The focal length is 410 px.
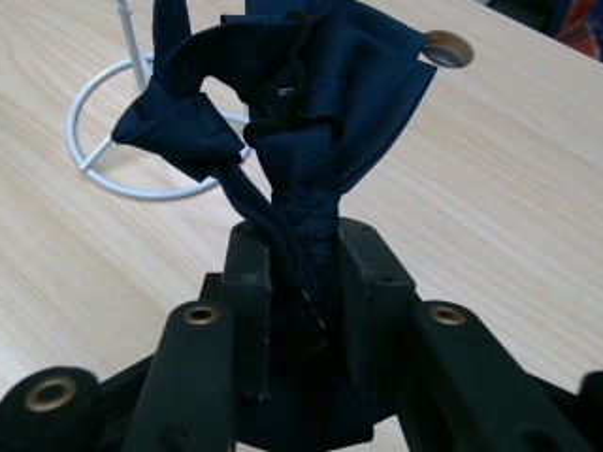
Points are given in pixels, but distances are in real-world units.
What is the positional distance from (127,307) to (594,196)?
1.104 ft

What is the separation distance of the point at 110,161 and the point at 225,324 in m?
0.25

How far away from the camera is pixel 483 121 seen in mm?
341

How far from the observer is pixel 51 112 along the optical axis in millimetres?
286

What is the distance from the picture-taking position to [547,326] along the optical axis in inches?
10.58

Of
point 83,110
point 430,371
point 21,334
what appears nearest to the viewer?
point 430,371

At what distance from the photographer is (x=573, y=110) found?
36.1 cm

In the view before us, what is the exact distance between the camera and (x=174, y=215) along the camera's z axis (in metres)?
0.26

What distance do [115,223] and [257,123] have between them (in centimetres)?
20.0

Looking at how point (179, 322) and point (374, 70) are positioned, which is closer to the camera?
point (179, 322)

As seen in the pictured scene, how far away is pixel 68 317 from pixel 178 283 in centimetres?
6.4

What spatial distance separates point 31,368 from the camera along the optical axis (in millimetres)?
208

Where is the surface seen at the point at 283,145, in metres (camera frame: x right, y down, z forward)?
(-0.004, -0.017, 0.086)

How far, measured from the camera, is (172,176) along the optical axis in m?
0.28

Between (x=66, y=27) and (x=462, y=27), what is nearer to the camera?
(x=66, y=27)

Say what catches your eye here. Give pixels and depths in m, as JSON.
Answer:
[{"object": "dark navy face mask", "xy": [293, 93], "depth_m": 0.088}]

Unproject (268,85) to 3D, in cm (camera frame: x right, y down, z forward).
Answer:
(-0.7, -3.1, 9.0)

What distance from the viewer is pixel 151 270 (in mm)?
243
